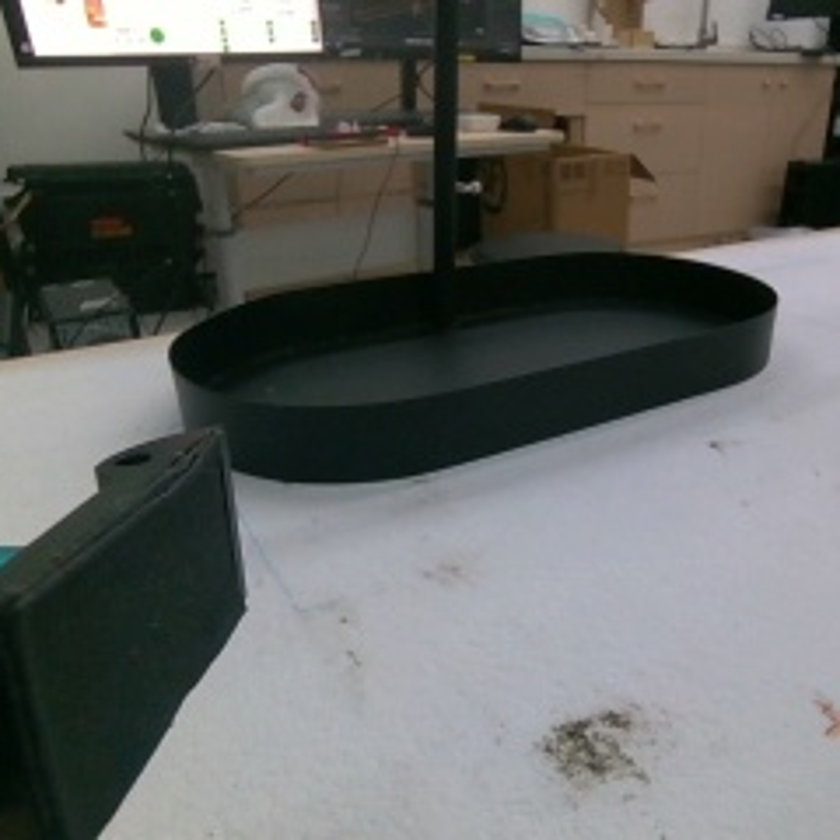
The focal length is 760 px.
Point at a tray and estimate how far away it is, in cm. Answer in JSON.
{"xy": [376, 379], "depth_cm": 35.4}
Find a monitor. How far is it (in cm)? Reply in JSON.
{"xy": [376, 36], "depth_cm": 181.0}
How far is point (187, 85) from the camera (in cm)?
159.4
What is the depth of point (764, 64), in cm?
309.8
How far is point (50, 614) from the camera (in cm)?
5.7
